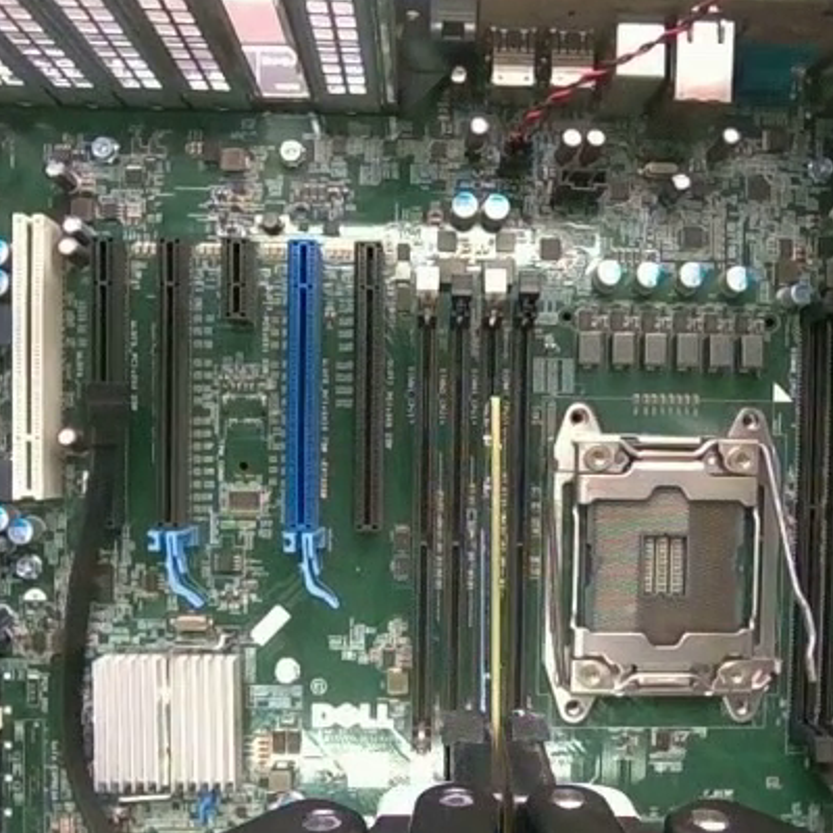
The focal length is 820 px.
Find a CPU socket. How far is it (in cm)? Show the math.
Location: (661, 548)
Edges: (661, 696), (665, 435)
Apparent span = √((665 - 661)² + (696 - 435)²) = 261 px
Real span ≈ 8.4 cm
Depth = focal length · real span / apparent span = 820 · 8.4 / 261 = 26.4 cm
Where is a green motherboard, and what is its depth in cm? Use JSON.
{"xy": [352, 652], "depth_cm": 26.6}
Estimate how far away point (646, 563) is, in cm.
26.5
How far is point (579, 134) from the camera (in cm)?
25.1
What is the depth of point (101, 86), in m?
0.244
